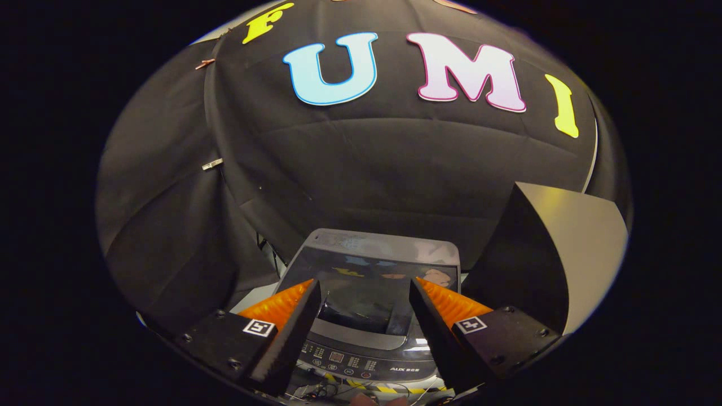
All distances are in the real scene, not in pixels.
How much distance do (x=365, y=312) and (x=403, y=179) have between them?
47.5 centimetres

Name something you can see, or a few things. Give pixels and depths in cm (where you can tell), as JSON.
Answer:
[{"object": "large grey board", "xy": [569, 248]}, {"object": "grey top-loading washing machine", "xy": [372, 248], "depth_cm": 38.0}, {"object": "control panel", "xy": [361, 358]}]

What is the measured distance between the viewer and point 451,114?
42.4 cm

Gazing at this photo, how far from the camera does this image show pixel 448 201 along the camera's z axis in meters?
0.612

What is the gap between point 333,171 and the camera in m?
0.644

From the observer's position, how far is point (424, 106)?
0.430m

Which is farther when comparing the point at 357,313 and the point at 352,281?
the point at 352,281

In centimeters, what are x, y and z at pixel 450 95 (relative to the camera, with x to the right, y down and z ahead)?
(23.8, -37.6, 38.2)

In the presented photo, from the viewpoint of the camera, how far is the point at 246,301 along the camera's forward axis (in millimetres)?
958

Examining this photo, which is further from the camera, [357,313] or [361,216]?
[361,216]

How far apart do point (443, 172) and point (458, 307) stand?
1.767ft

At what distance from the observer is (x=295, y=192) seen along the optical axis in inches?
29.82

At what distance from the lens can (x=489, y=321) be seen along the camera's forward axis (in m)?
0.063

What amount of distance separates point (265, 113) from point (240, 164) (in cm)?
34.1

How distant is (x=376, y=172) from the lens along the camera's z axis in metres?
0.610

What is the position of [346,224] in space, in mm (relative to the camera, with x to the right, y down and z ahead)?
(-91, 71, 810)

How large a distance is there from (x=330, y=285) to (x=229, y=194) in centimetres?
83.6

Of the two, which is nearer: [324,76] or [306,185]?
[324,76]
